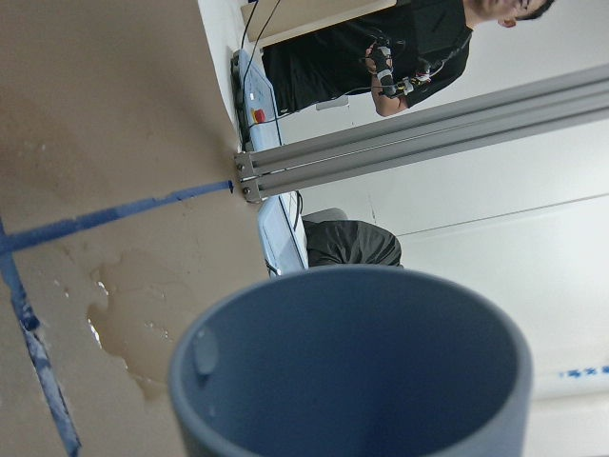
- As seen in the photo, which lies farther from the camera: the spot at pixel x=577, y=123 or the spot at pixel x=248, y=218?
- The spot at pixel x=248, y=218 is more distant.
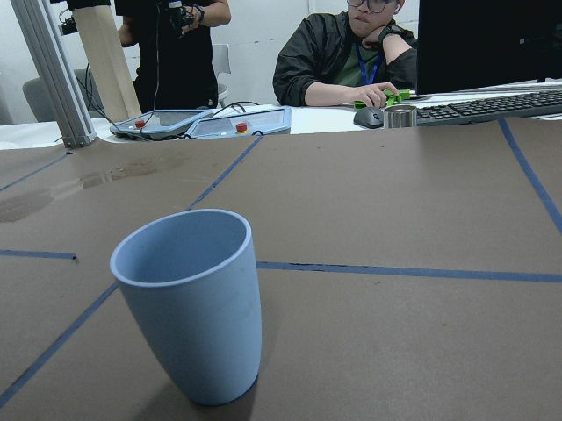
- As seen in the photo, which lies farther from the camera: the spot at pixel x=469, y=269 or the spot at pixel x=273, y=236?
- The spot at pixel x=273, y=236 is more distant.
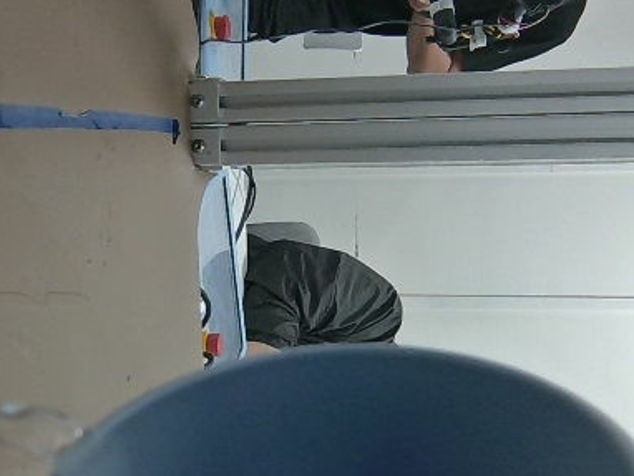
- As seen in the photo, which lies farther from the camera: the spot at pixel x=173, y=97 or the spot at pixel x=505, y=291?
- The spot at pixel x=505, y=291 is more distant.
